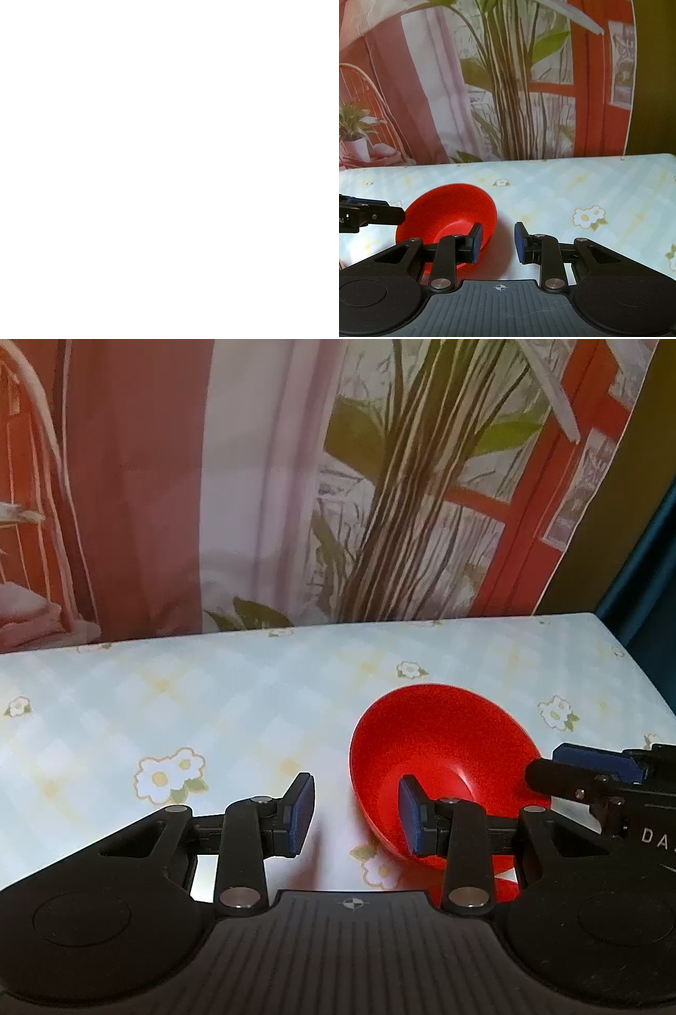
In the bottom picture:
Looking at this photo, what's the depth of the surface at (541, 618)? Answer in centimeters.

42.9 centimeters from the camera.

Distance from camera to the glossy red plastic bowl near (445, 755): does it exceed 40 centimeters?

No

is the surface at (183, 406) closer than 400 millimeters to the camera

Yes

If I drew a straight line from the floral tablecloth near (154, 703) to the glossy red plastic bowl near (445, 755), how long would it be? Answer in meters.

Close to 0.202 meters.

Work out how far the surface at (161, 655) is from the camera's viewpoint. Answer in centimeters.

Somewhere near 28.6 centimeters.

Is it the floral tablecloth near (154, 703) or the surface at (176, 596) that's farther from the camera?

My answer is the surface at (176, 596).

